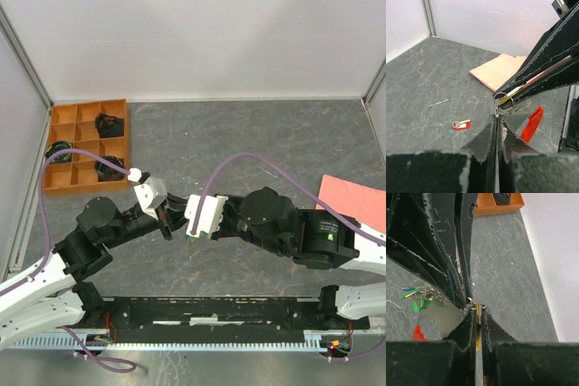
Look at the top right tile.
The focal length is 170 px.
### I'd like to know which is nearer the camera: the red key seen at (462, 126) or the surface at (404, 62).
red key seen at (462, 126)

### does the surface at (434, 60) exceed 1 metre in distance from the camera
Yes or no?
no

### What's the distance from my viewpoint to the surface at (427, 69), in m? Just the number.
0.706

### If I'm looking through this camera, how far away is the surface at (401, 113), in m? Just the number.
0.548

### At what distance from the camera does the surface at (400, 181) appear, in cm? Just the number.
3.2

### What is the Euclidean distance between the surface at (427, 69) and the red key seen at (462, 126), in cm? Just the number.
31.9

